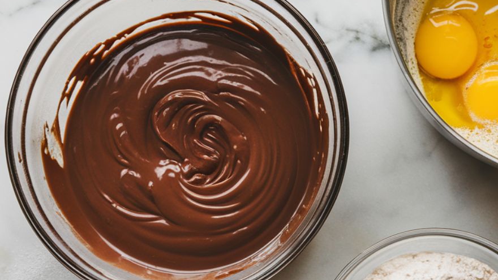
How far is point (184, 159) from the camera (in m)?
0.73
